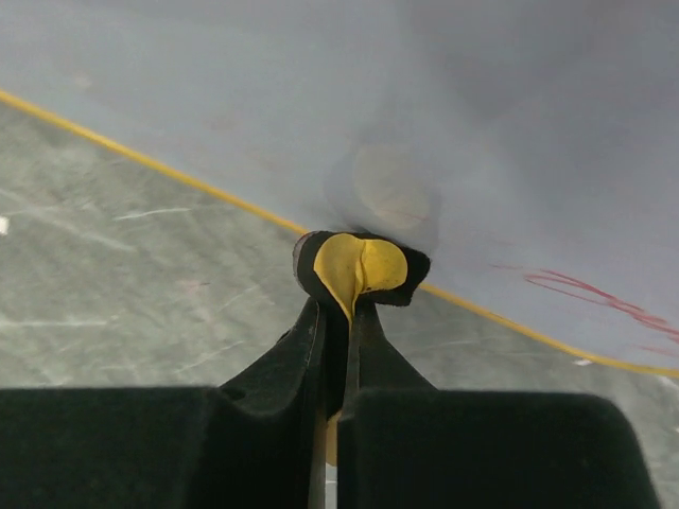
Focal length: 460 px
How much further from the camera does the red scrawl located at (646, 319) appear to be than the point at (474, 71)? 3.7 centimeters.
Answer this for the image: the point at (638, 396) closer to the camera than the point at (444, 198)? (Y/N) N.
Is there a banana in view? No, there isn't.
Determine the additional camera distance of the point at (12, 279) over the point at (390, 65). 4.0 centimeters.
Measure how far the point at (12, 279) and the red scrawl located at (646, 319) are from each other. 28.1 centimeters.
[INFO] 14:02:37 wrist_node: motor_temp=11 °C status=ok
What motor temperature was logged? The logged motor temperature was 11 °C.
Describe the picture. A dark gripper with black and yellow material at its tip is over a scuffed grey surface and a paler one with red marks, with a yellow line between them.
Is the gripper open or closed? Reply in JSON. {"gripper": "closed"}
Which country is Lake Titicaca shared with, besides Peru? Lake Titicaca is shared between Peru and Bolivia.
